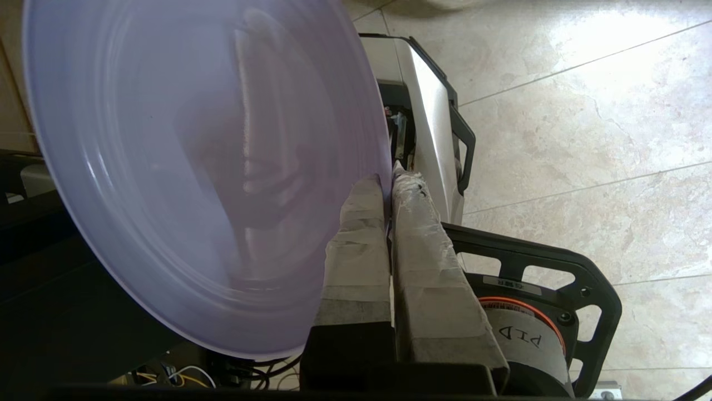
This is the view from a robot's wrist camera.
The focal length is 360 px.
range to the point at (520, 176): 41 in.
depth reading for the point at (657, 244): 39 in.
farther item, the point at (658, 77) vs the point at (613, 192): The point at (613, 192).
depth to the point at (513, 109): 39 in.
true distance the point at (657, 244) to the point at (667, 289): 6 in.
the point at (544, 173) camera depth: 40 in.
